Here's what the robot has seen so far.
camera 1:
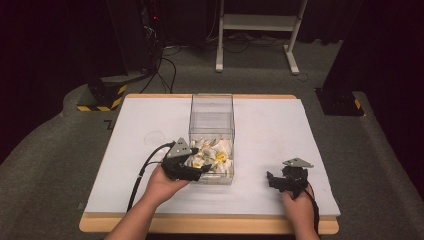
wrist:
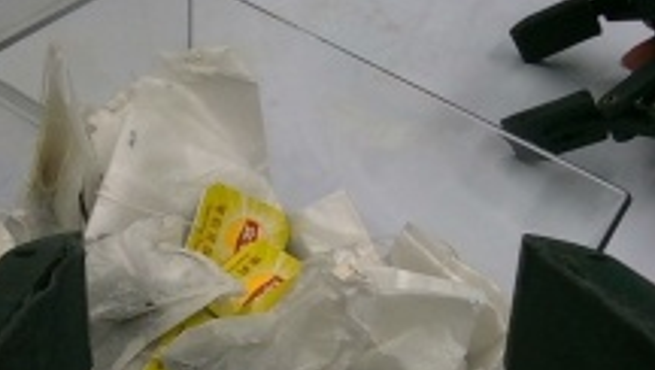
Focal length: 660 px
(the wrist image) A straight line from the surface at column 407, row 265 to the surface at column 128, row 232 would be 7.8 cm long.
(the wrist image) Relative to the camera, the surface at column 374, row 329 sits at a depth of 16.3 cm.
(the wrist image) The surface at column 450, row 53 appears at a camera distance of 38.7 cm.
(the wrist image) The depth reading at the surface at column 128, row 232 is 16.3 cm.
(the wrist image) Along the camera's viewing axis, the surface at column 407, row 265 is 18.8 cm out.
